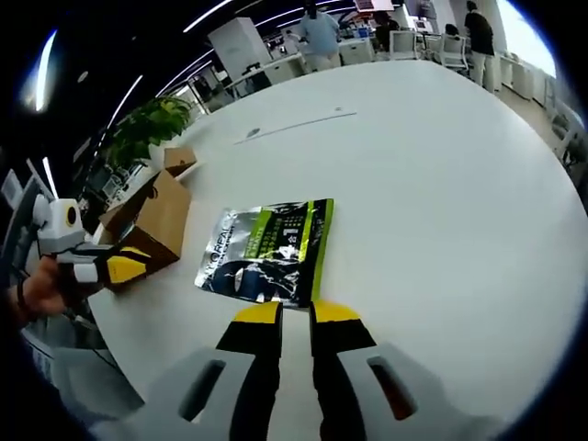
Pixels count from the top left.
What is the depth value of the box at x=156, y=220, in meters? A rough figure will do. 0.24 m
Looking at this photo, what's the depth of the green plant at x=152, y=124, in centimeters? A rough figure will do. 48 cm
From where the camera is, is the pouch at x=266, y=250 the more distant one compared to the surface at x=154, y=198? no
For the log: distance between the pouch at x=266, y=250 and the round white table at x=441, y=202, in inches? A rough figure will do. 8 in
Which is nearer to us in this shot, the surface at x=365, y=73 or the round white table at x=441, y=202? the round white table at x=441, y=202
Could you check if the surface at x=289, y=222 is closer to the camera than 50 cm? yes
